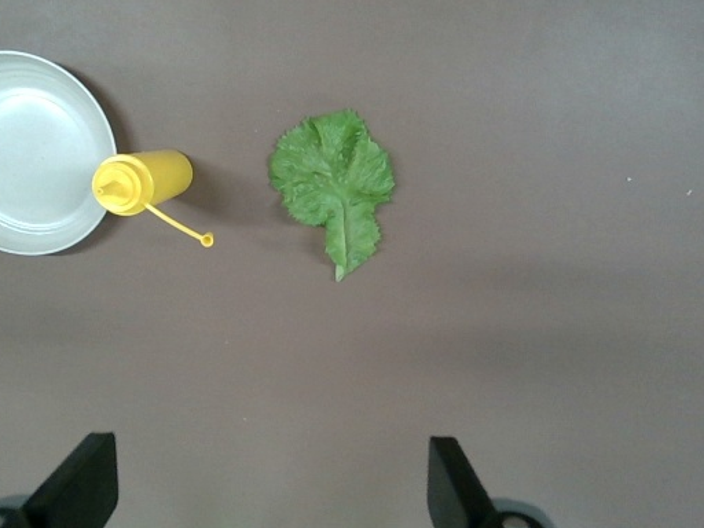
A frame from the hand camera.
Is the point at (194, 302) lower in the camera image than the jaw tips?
No

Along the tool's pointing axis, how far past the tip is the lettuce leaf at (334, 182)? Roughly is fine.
Approximately 37 centimeters

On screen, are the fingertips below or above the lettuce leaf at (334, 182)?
Below

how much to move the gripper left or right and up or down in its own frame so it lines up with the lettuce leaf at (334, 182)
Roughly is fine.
Right by 4 centimeters; up by 9 centimeters

